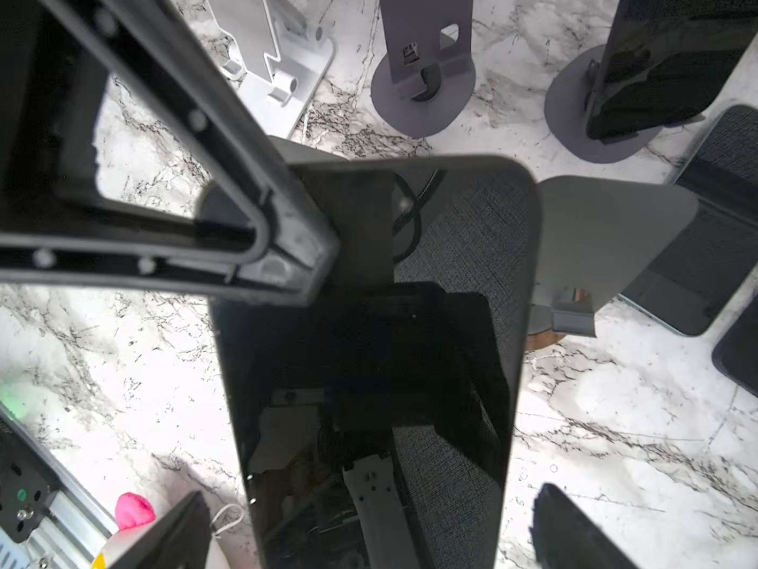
Nudging the black phone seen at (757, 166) sideways with fingers on its left side in the camera's view: toward the gripper or away from the gripper?
[1] toward the gripper [2] away from the gripper
-> [2]
Which way should the gripper drift, left or right, to steer clear of the black phone?
[1] left [2] right
-> [1]
